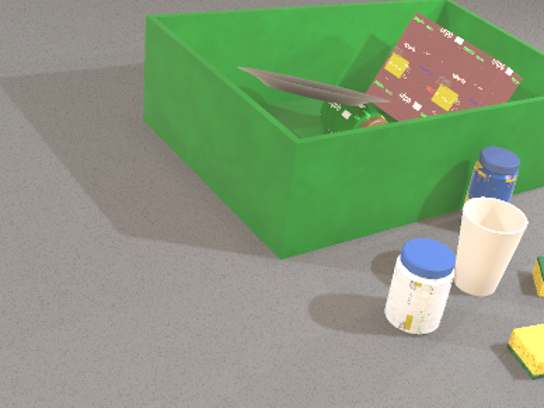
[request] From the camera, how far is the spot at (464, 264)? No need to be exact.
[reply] 104 cm
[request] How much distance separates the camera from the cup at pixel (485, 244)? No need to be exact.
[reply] 100 cm
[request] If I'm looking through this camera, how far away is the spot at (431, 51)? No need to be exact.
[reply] 138 cm
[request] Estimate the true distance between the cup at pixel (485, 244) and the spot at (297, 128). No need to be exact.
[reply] 48 cm
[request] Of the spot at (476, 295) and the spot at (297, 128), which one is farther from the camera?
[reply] The spot at (297, 128)
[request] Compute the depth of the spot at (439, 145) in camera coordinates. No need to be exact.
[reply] 113 cm
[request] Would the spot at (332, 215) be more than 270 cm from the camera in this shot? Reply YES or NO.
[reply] NO
